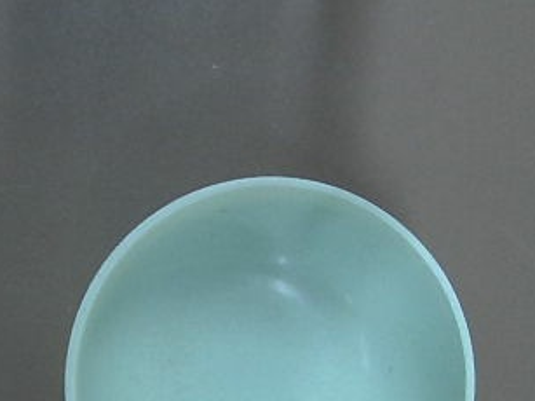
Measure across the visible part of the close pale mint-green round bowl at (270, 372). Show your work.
Actual size ≈ 13.4 cm
Opposite edges: (65, 384), (473, 384)
Size in the image = 473 - 65 = 408 px
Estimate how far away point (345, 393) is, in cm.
31.3
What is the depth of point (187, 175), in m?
0.319
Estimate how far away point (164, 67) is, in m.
0.319
